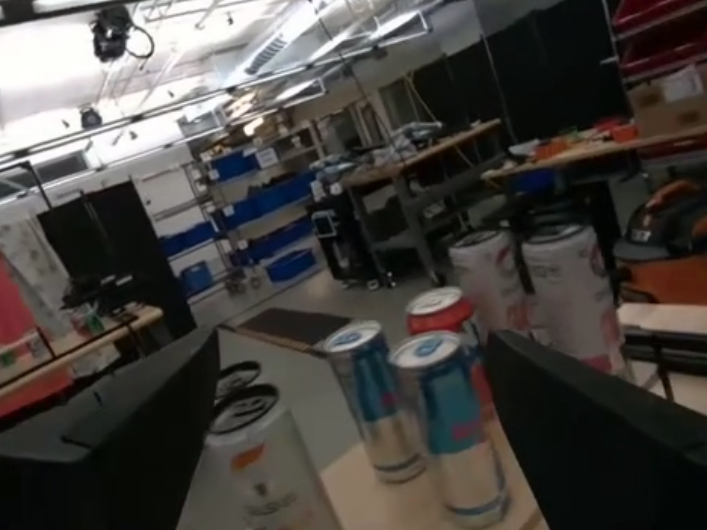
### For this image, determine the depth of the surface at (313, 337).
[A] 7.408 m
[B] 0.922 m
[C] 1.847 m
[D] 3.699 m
[D] 3.699 m

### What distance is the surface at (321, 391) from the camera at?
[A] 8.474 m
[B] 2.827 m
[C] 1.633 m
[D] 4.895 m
[B] 2.827 m

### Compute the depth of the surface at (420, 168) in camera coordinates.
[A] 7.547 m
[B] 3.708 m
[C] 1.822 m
[B] 3.708 m

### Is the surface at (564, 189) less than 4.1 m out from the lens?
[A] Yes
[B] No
[A] Yes

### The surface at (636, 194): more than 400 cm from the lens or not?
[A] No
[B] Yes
[A] No

